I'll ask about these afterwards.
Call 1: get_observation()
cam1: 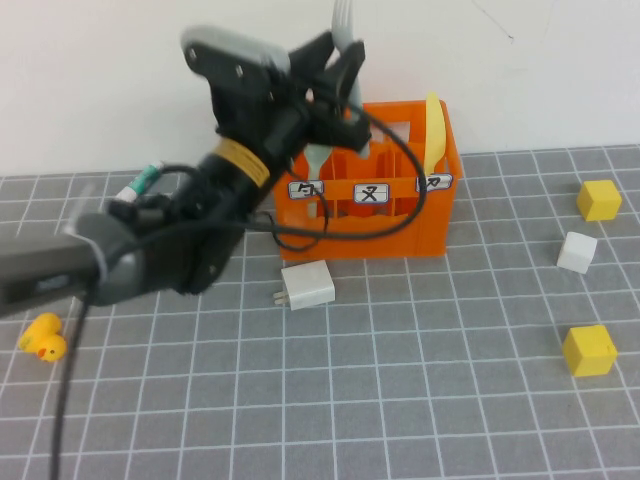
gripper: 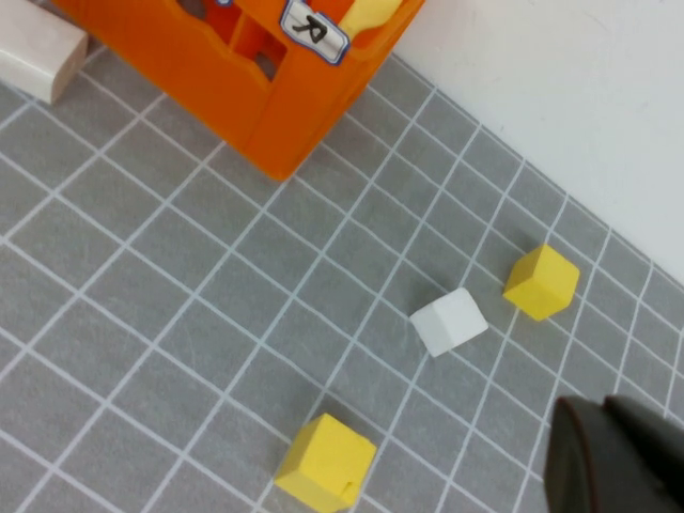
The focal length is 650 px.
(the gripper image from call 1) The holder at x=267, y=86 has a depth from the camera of 378 mm.
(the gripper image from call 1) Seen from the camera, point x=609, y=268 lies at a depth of 555 mm.
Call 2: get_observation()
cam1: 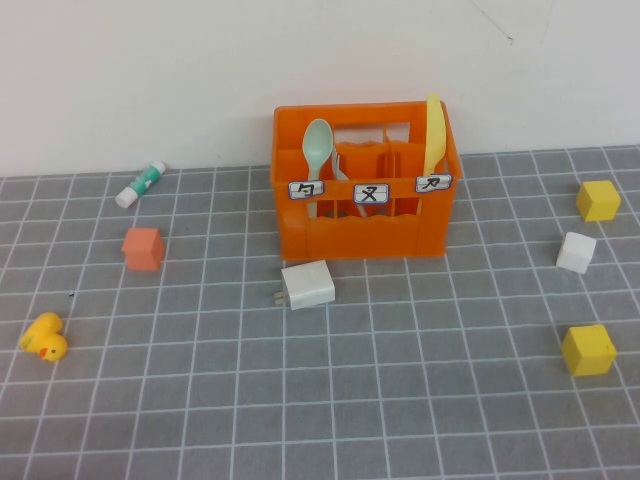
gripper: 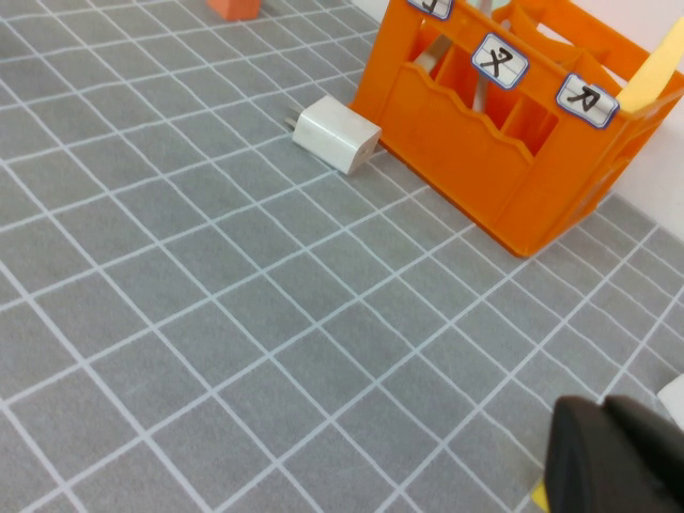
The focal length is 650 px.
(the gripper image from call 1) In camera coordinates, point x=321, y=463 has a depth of 334 mm.
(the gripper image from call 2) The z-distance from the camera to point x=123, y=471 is 282 mm.
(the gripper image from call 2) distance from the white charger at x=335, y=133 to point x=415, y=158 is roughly 75 mm
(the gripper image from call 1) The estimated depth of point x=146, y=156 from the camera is 405 mm.
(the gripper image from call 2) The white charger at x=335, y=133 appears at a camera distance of 473 mm.
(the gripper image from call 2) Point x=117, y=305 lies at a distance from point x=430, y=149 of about 268 mm.
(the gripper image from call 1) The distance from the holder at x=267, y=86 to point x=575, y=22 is 242 mm.
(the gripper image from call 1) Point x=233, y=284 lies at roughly 395 mm from the camera.
